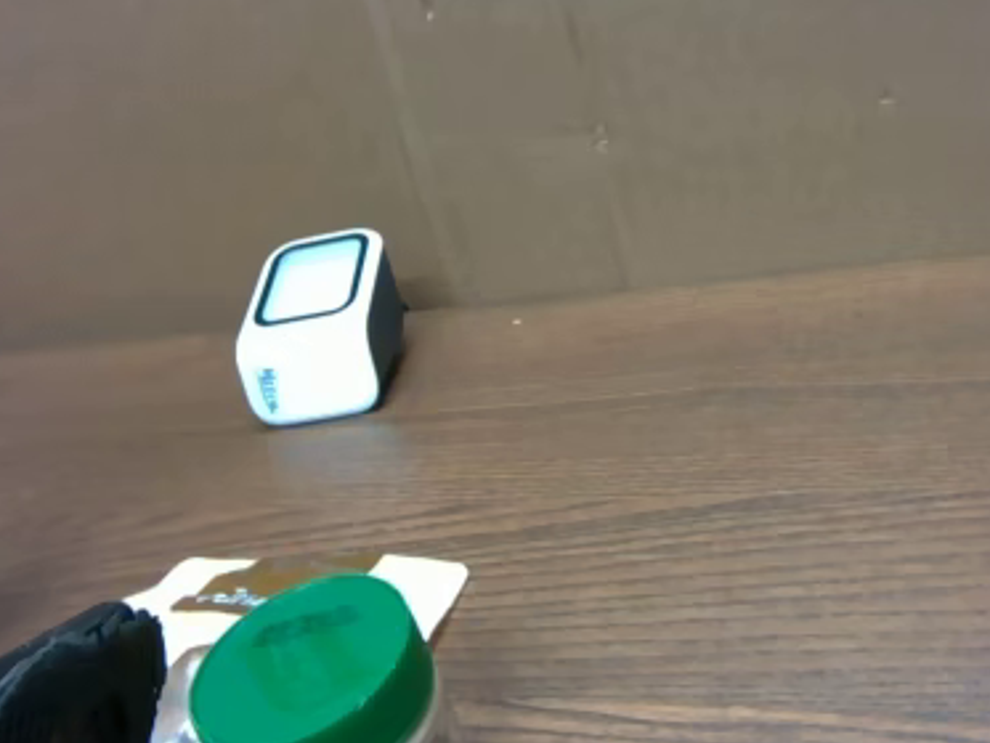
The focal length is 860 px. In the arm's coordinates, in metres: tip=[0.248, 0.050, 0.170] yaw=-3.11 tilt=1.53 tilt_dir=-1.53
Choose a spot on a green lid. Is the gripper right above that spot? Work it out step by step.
Green lid: at (309, 696)
Where the gripper would land: below the image
Error right in the image ≈ -0.093 m
Error up in the image ≈ 0.082 m
Image right, in the arm's axes = (cos(yaw), sin(yaw)) = (cos(-3.11), sin(-3.11)) = (-1.000, -0.032)
Image up, in the arm's axes = (-sin(yaw), cos(yaw)) = (0.032, -1.000)
Move = error right × image right + error up × image up = -0.093 × (-1.000, -0.032) + 0.082 × (0.032, -1.000) = (0.096, -0.079) m
Goal = tip + move = (0.248, 0.050) + (0.096, -0.079) = (0.344, -0.029) m
Distance to move = √(0.096² + (-0.079)²) = 0.124 m
Lined up (within 0.02 m)? 0.124 ≥ 0.02, so no
